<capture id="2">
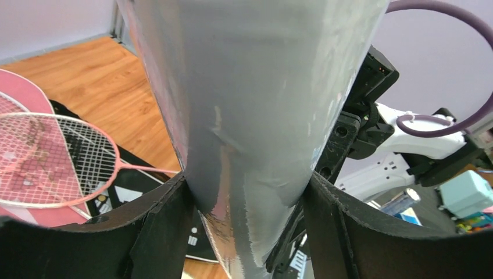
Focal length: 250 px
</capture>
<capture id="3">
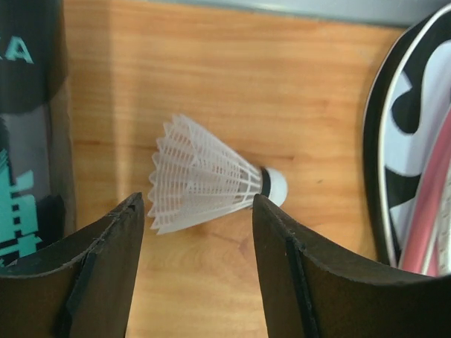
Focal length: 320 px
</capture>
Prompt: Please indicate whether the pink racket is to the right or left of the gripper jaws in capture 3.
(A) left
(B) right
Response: B

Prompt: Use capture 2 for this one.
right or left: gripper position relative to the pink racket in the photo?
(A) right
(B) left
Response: A

